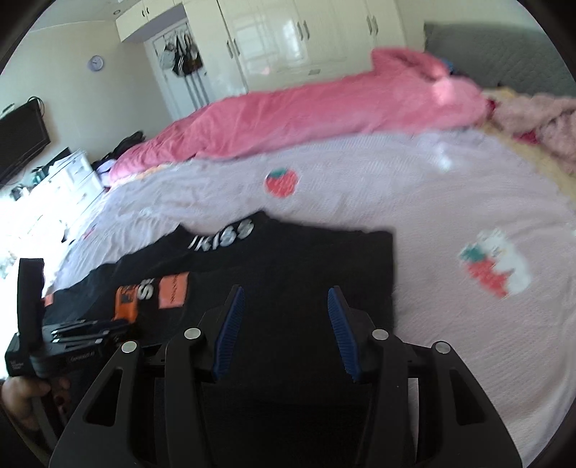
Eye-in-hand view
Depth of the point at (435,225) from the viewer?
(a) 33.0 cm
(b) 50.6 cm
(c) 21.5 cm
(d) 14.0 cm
c

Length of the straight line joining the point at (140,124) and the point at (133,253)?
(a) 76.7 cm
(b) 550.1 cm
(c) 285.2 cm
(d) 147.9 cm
c

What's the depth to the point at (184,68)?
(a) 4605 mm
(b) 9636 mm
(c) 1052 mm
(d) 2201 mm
d

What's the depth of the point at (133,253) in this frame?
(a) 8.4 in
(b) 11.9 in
b

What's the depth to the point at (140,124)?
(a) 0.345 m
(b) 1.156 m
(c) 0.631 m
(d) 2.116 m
d

